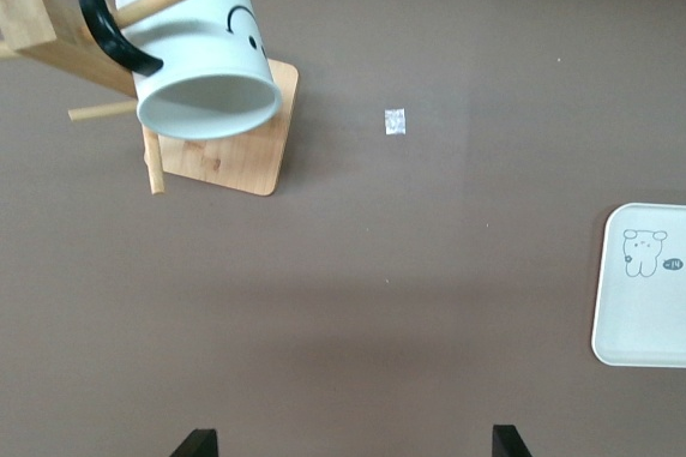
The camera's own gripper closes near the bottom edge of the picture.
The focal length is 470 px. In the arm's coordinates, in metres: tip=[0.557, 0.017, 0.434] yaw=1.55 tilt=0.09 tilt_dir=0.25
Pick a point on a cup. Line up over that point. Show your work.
Cup: at (196, 55)
Where the gripper would land: (371, 250)
Error right in the picture ≈ -0.098 m
Error up in the picture ≈ 0.167 m
Picture right, in the arm's axes = (cos(yaw), sin(yaw)) = (cos(1.55), sin(1.55)) = (0.021, 1.000)
Picture up, in the arm's axes = (-sin(yaw), cos(yaw)) = (-1.000, 0.021)
Move = error right × picture right + error up × picture up = -0.098 × (0.021, 1.000) + 0.167 × (-1.000, 0.021) = (-0.169, -0.094) m
Target = tip + move = (0.557, 0.017) + (-0.169, -0.094) = (0.388, -0.077) m
Distance to move = √((-0.169)² + (-0.094)²) = 0.193 m
Lined up before the move (within 0.02 m)? 0.193 ≥ 0.02, so no
